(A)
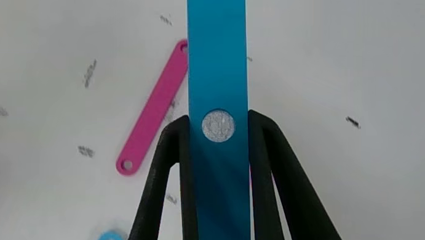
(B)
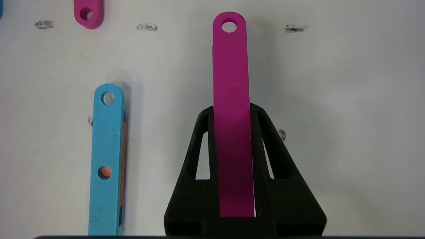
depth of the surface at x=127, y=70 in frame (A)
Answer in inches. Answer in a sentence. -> The distance between the lens and the surface at x=127, y=70 in frame (A) is 13.6 inches.
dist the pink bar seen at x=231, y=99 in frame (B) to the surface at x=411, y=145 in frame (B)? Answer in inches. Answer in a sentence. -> The segment joining the pink bar seen at x=231, y=99 in frame (B) and the surface at x=411, y=145 in frame (B) has a length of 5.1 inches.
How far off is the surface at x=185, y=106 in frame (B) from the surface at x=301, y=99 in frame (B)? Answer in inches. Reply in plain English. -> Straight-line distance, the surface at x=301, y=99 in frame (B) to the surface at x=185, y=106 in frame (B): 3.2 inches.
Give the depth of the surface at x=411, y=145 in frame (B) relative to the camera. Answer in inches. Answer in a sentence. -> The camera is separated from the surface at x=411, y=145 in frame (B) by 5.7 inches.
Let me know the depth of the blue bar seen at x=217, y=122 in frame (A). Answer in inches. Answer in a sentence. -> Relative to the camera, the blue bar seen at x=217, y=122 in frame (A) sits at a depth of 5.1 inches.
